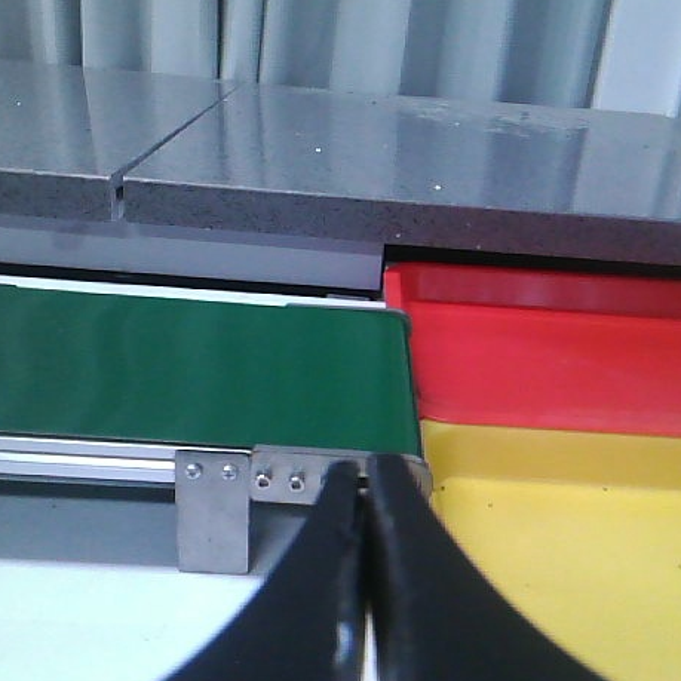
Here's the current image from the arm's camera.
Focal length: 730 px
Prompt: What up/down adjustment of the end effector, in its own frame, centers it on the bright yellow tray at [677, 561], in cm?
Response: down 17.5 centimeters

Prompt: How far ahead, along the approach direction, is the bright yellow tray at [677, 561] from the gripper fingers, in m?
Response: 0.207 meters

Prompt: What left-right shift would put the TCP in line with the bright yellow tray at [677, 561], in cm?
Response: right 15.5 centimeters

